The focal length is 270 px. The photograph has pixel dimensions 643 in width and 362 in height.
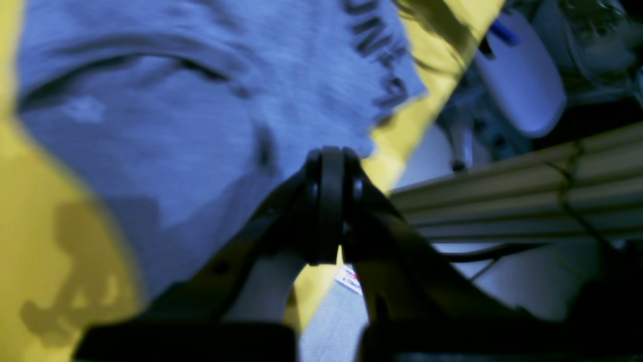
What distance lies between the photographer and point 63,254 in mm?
141

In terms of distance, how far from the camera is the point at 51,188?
14.3 centimetres

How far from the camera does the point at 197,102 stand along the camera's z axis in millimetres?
182

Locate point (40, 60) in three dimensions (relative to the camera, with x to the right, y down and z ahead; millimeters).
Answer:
(-161, -70, 150)

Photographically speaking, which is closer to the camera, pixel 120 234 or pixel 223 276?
pixel 223 276

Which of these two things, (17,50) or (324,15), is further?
(324,15)

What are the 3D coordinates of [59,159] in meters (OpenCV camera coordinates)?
(-0.146, -0.013, 0.147)

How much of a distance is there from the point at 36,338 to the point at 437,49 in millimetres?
426

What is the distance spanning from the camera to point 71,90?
15.7cm

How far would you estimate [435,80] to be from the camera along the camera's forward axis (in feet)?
1.074

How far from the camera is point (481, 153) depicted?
1.557m

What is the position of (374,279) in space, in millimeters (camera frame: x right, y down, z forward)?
(15, 30, 85)

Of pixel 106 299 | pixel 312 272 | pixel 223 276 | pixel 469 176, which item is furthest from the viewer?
pixel 469 176

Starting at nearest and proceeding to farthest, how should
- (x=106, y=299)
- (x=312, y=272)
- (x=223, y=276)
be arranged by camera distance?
(x=223, y=276)
(x=106, y=299)
(x=312, y=272)

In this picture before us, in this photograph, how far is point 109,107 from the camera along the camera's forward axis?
162 millimetres

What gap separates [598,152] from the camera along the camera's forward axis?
19.9 cm

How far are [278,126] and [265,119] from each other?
0.010 meters

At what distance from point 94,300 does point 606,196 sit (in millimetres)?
320

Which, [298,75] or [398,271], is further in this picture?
[298,75]

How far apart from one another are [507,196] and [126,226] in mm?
288

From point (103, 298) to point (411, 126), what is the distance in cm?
28.3

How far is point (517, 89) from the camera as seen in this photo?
40.02 inches

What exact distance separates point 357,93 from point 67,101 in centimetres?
20.2
